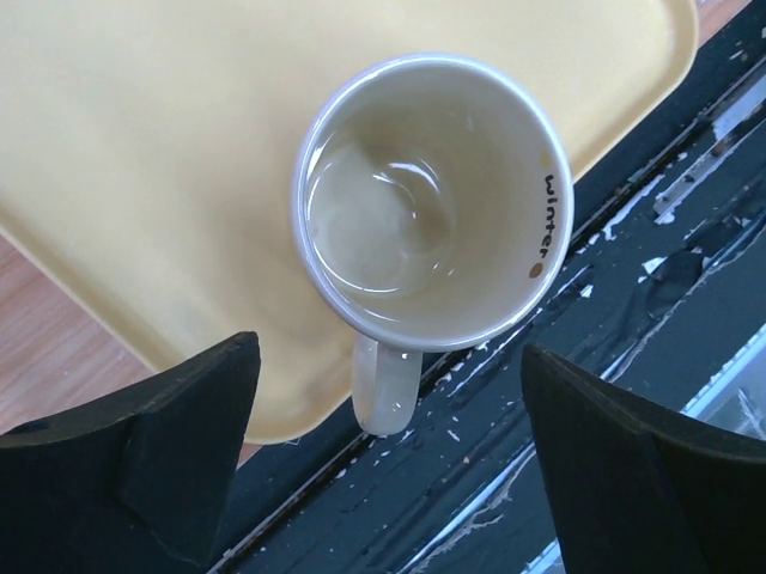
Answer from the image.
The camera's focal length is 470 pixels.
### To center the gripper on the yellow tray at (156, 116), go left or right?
For the yellow tray at (156, 116), it's left.

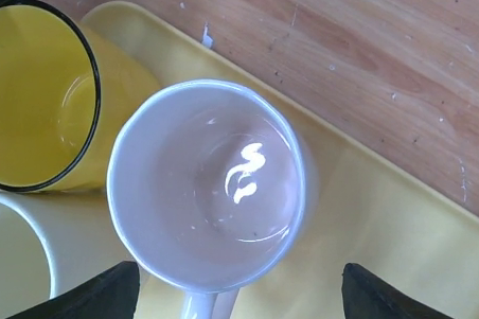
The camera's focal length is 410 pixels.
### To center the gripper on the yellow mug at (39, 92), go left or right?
For the yellow mug at (39, 92), it's left.

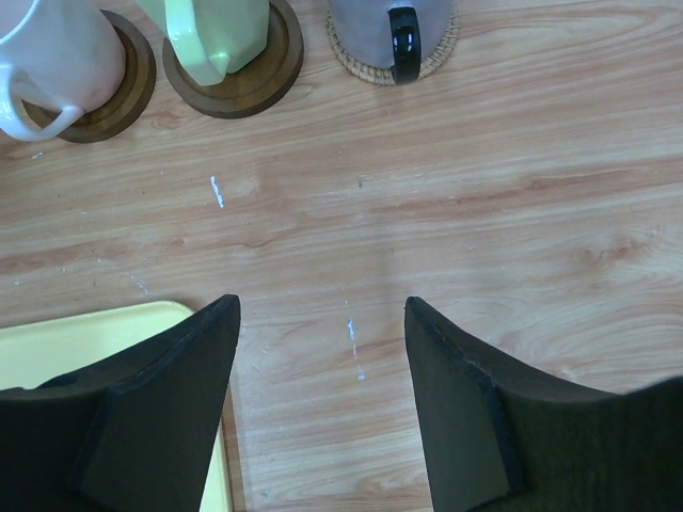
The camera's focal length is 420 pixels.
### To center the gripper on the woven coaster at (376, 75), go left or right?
For the woven coaster at (376, 75), it's right.

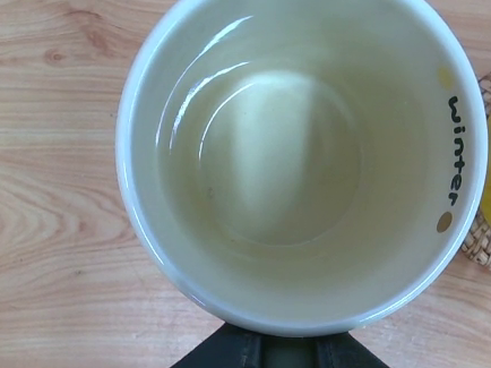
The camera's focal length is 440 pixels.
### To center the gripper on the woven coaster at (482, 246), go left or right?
For the woven coaster at (482, 246), it's right.

